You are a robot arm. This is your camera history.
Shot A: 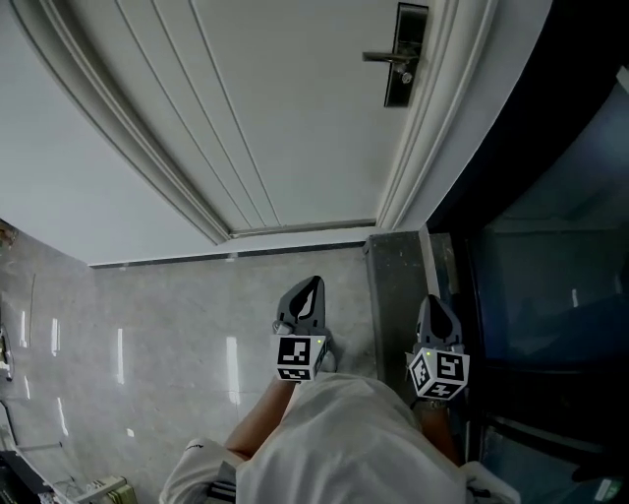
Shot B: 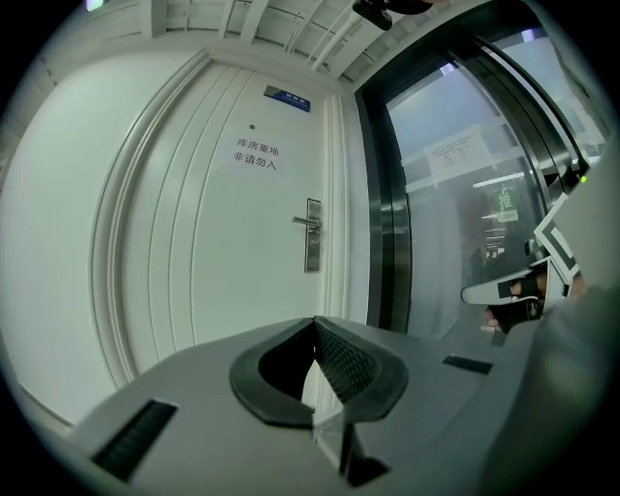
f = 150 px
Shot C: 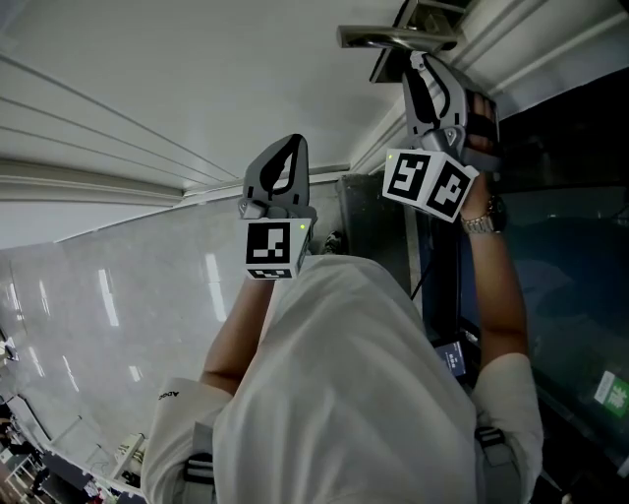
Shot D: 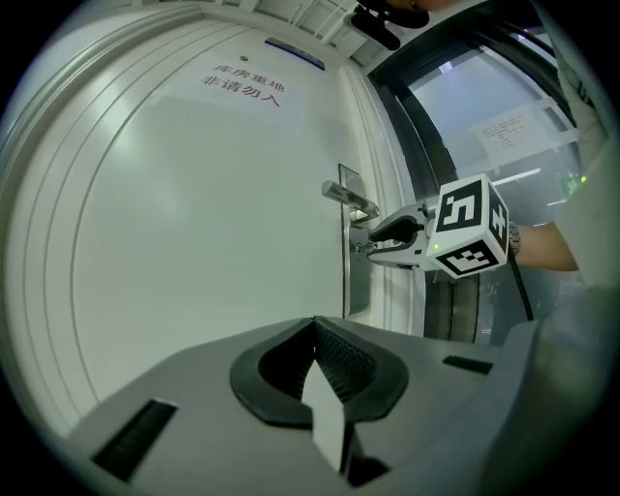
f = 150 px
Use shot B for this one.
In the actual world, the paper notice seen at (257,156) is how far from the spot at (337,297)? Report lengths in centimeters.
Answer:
Approximately 72.3 cm.
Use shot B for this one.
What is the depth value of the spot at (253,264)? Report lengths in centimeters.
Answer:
Roughly 52.3 cm.
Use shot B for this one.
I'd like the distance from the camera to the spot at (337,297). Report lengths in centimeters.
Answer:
Depth: 64.2 cm.
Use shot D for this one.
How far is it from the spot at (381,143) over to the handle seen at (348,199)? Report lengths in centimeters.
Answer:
Approximately 34.4 cm.
